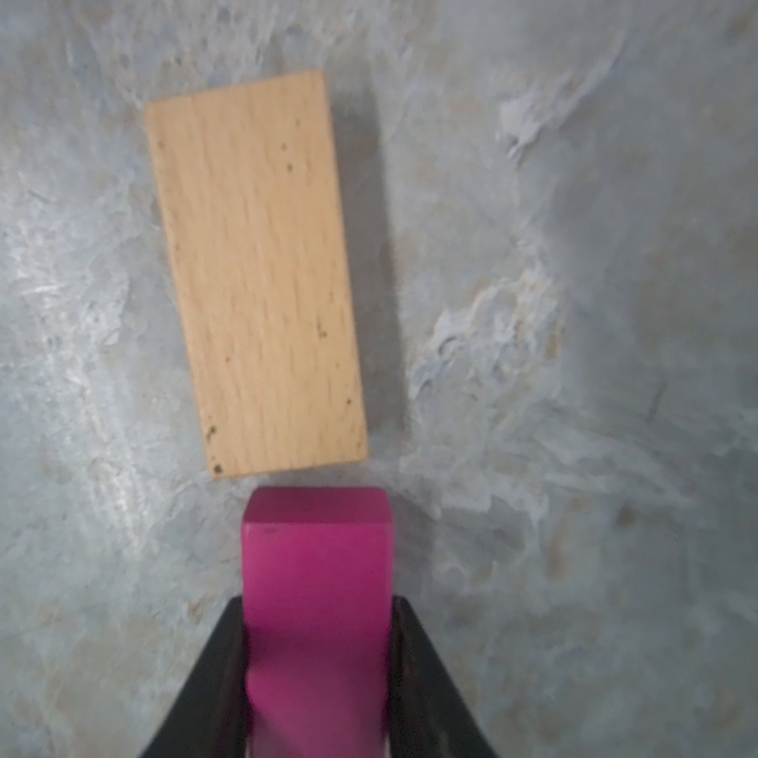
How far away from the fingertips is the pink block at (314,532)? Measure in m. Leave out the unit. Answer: 0.030
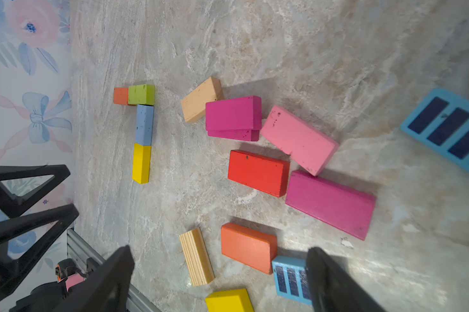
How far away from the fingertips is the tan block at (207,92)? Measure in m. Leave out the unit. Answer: 0.186
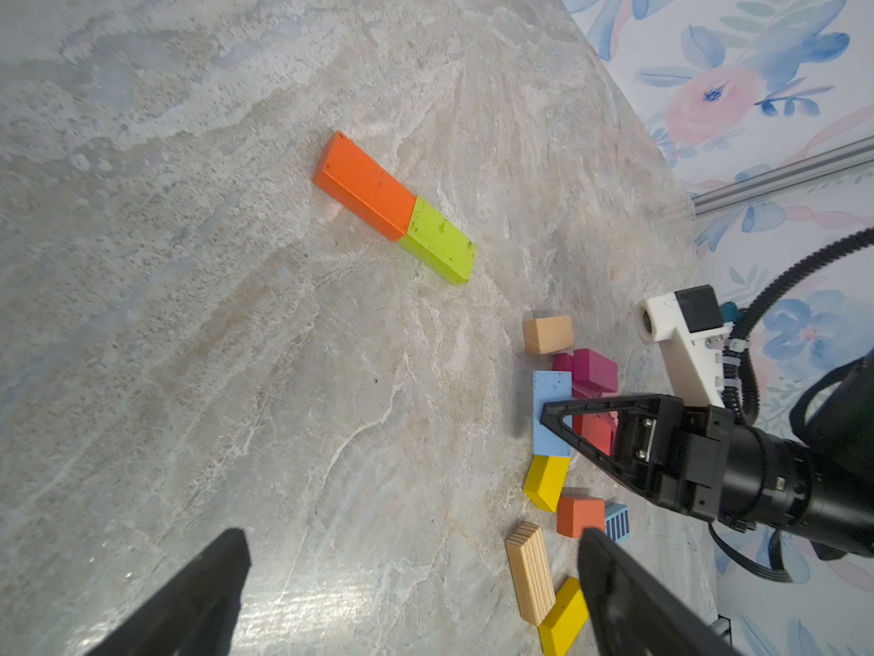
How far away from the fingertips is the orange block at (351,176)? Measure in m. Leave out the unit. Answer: 0.181
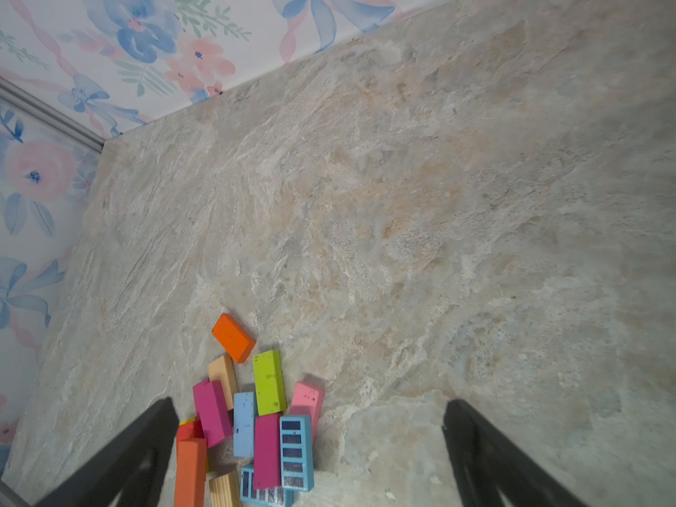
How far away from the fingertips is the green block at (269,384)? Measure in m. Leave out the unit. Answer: 0.253
